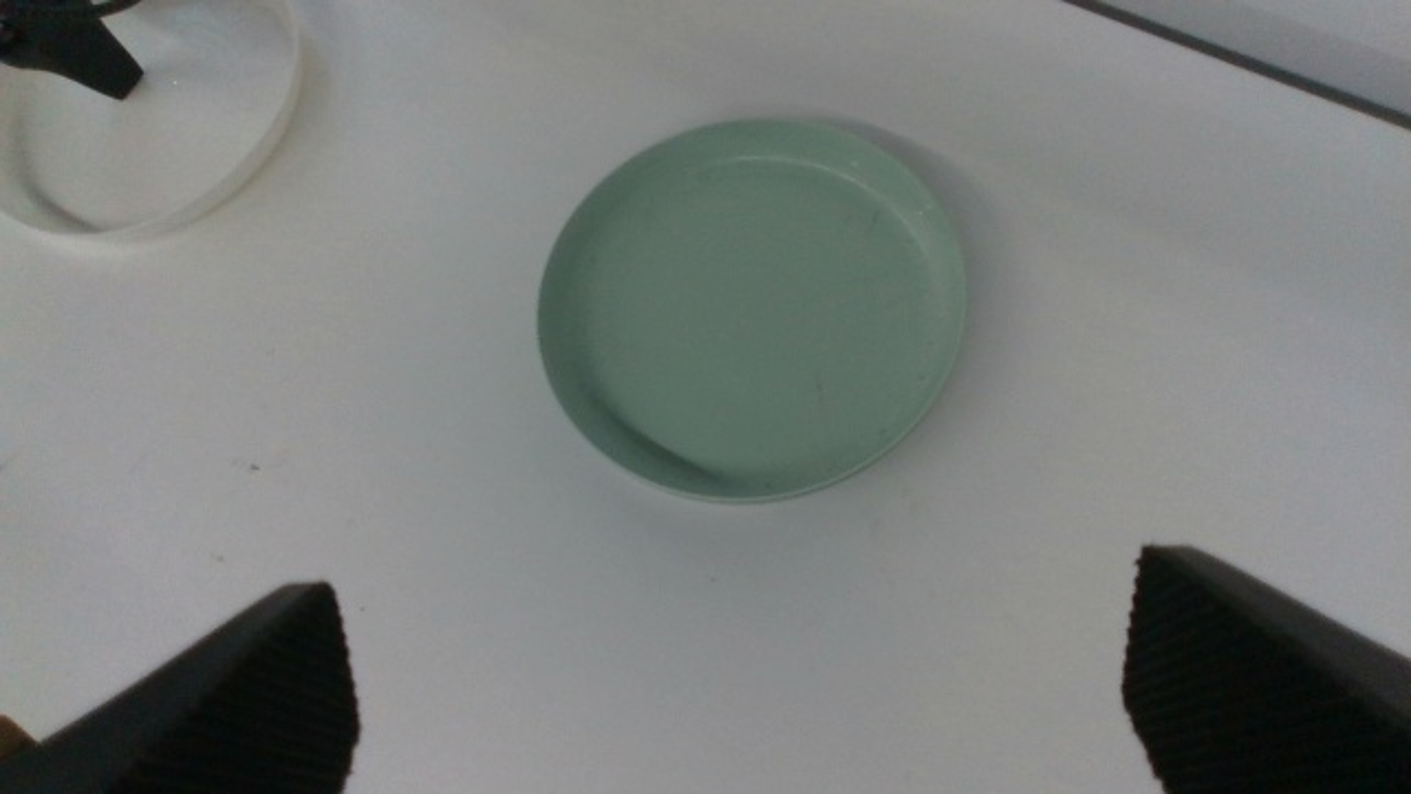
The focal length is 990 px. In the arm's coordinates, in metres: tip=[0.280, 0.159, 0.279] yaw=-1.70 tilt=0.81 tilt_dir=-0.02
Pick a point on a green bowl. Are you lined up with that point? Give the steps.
Green bowl: pixel (755, 305)
Where the gripper would land, going straight down: below the picture
Offset right in the picture ≈ -0.015 m
Offset up in the picture ≈ 0.209 m
Picture right, in the arm's axes = (cos(yaw), sin(yaw)) = (cos(-1.70), sin(-1.70)) = (-0.129, -0.992)
Picture up, in the arm's axes = (-sin(yaw), cos(yaw)) = (0.992, -0.129)
Move = offset right · picture right + offset up · picture up = -0.015 · (-0.129, -0.992) + 0.209 · (0.992, -0.129) = (0.209, -0.012) m
Goal = tip + move = (0.280, 0.159) + (0.209, -0.012) = (0.489, 0.147) m
Length of the move = √(0.209² + (-0.012)²) = 0.209 m
Lined up (within 0.02 m)? 0.209 ≥ 0.02, so no
